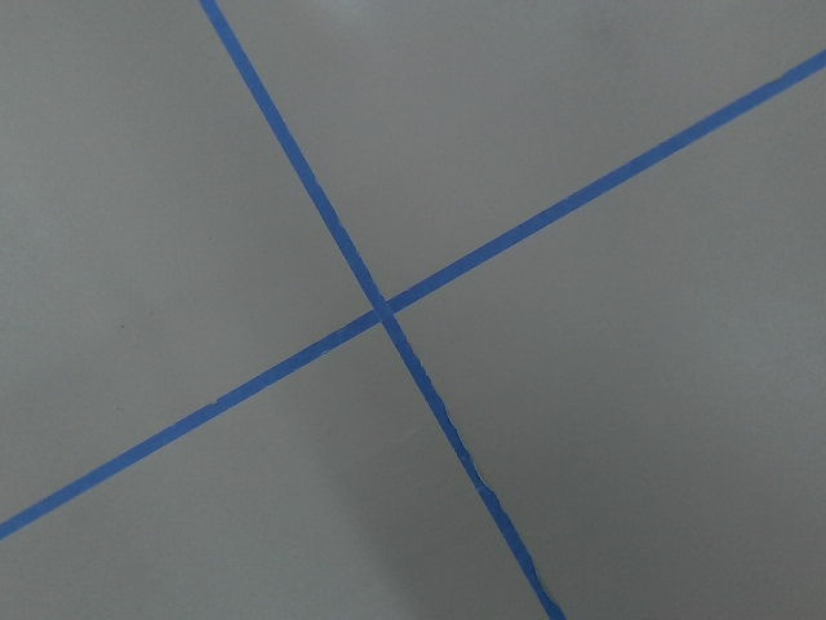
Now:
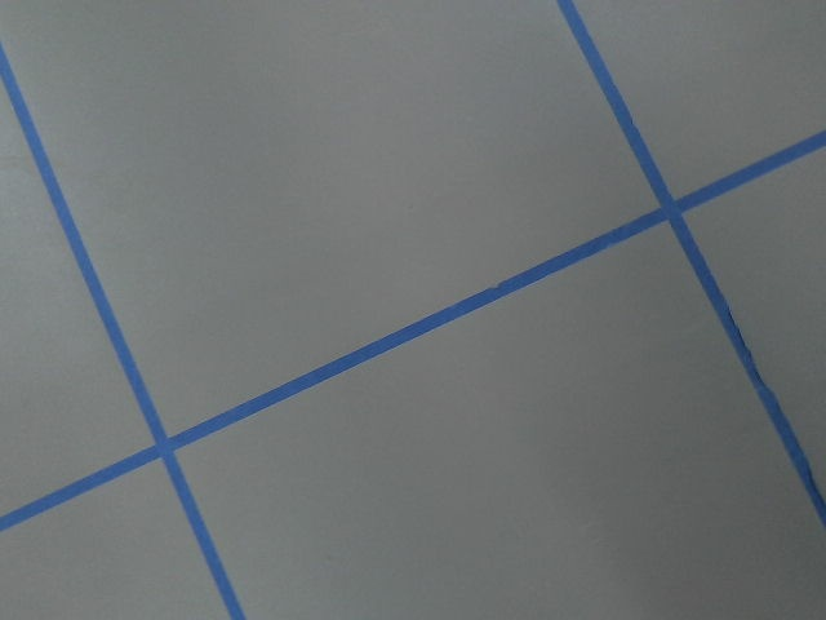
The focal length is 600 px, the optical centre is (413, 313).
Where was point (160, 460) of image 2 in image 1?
out of view
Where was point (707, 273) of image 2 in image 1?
[423, 374]
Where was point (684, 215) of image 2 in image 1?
[396, 315]
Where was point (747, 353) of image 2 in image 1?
[467, 453]
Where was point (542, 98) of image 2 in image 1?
[248, 204]
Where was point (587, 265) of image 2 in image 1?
[304, 374]
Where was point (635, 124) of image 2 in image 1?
[343, 225]
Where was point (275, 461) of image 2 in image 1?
[12, 592]
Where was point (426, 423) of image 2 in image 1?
[156, 545]
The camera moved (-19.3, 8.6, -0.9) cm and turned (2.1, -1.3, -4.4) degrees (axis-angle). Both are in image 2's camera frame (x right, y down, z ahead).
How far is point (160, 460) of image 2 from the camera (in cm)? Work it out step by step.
In image 1: out of view, so can't triangulate
Depth by eye ≈ 44.0 cm
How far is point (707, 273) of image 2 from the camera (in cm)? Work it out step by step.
In image 1: (423, 374)
Lens distortion: small
With the camera's turn undone = (423, 374) rotated by (-2.1, 1.3, 4.4) degrees = (431, 397)
Shift in x = 431 - 707 = -276 px
Pixels from centre = 431 - 413 = 18 px
Depth = (focal length · move right - pixels from centre · move ahead) / shift = (600 · (-19.3) - 18 · (-0.9)) / (-276) = (-11580 - (-16.2)) / (-276) = -11563.8 / (-276) = 41.9 cm
